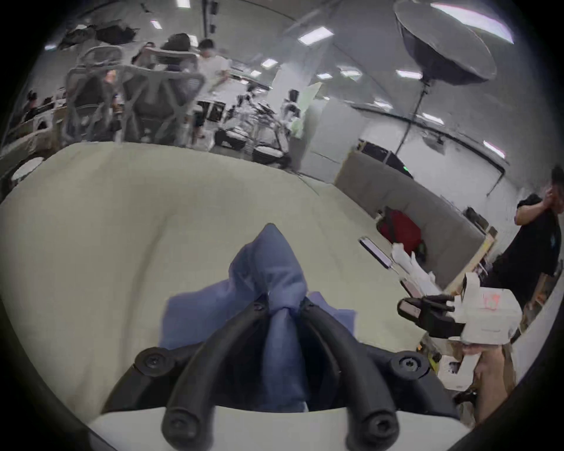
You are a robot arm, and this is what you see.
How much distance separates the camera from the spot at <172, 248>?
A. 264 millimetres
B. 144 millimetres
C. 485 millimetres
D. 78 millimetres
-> A. 264 millimetres
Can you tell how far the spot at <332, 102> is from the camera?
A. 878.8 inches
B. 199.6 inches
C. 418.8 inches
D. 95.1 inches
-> D. 95.1 inches
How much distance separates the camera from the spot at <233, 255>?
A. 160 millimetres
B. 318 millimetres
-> B. 318 millimetres
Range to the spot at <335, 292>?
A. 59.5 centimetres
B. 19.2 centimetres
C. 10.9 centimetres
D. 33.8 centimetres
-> D. 33.8 centimetres
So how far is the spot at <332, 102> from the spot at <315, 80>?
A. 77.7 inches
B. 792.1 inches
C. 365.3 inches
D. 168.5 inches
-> D. 168.5 inches
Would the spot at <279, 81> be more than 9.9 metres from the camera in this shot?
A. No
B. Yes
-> A. No
